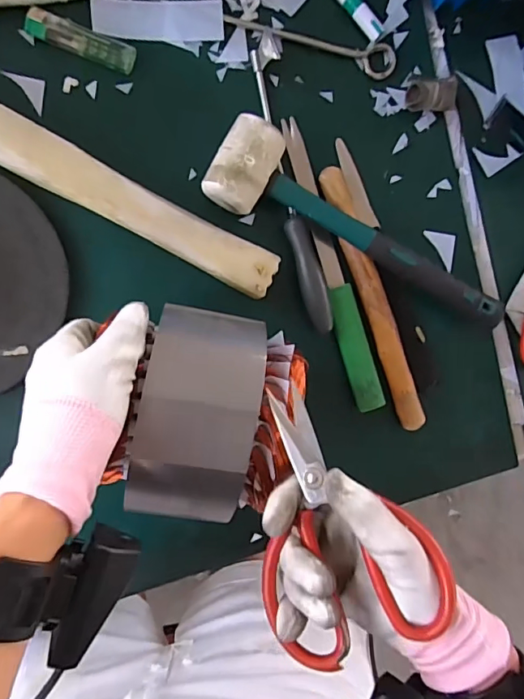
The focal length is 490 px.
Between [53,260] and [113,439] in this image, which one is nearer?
[113,439]

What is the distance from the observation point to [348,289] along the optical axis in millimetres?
441

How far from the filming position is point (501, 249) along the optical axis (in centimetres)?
48.2

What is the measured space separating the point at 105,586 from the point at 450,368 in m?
0.340

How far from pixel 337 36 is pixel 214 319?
0.295 meters

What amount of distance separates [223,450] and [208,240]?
0.606ft

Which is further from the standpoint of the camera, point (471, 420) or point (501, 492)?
point (501, 492)

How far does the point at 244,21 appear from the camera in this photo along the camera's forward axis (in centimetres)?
42.6

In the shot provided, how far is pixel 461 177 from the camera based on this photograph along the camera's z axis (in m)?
0.461

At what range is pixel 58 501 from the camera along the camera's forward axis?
0.804 feet

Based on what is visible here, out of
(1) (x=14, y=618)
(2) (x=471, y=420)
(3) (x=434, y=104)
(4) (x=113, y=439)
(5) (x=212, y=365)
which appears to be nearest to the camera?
(1) (x=14, y=618)

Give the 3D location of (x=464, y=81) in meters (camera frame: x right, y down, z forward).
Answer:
(0.185, -0.245, 0.444)

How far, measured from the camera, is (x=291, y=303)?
437 mm

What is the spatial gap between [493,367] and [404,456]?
0.398 feet

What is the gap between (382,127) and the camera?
17.65 inches

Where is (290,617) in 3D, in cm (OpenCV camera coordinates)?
(1.6, 15.1, 27.4)

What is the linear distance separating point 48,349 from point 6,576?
0.124 metres

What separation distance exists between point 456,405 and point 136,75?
0.413m

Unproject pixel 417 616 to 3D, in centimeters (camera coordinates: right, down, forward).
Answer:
(8.4, 14.5, 26.5)

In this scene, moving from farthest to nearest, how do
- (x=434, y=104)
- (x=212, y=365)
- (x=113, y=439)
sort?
(x=434, y=104) > (x=212, y=365) > (x=113, y=439)

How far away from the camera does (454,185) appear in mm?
460

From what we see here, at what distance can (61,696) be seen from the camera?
0.417 meters
